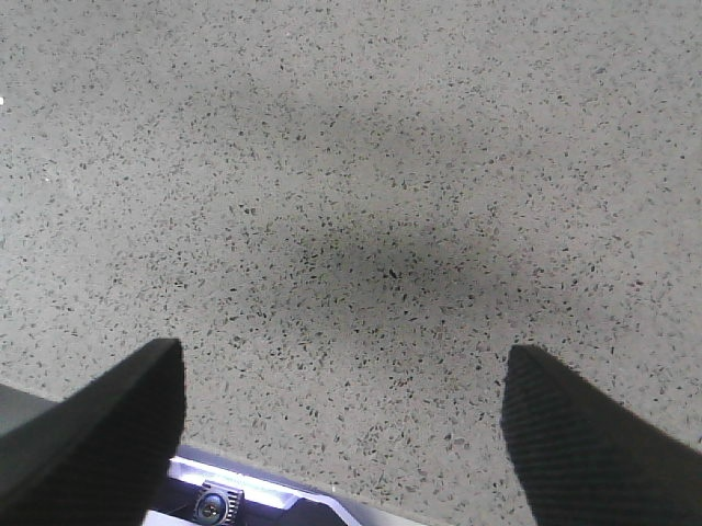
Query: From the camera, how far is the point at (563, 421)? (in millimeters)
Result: I'd say 92 millimeters.
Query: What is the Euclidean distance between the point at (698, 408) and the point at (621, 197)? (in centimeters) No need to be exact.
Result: Looks like 10 centimeters.
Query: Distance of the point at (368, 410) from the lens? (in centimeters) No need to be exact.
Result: 25 centimeters or so.
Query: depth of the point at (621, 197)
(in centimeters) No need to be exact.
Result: Roughly 28 centimeters from the viewpoint.
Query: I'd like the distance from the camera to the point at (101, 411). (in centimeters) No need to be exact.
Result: The camera is 8 centimeters from the point at (101, 411).
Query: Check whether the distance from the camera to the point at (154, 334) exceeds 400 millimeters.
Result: No
